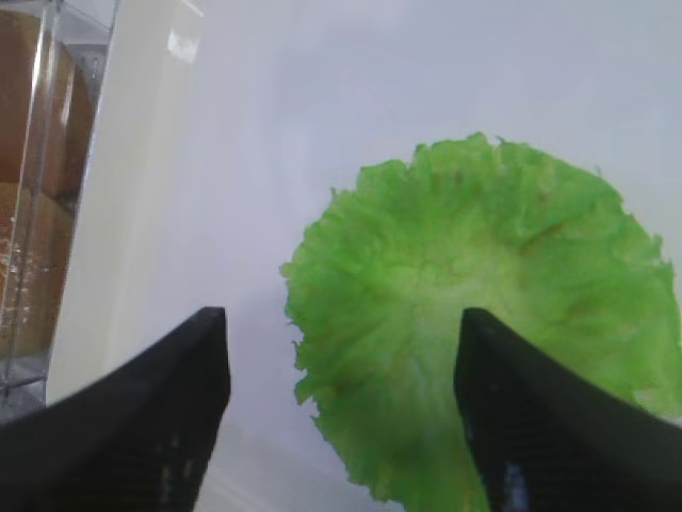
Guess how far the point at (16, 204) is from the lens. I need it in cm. Looks like 24.6 cm.
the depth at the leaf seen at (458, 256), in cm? Around 16.2 cm.
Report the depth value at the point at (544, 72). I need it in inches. The point at (544, 72) sits about 6.7 in away.
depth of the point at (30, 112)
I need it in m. Roughly 0.242 m.
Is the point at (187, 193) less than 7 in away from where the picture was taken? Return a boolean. false
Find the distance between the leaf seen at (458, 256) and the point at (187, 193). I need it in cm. It's about 14.4 cm.
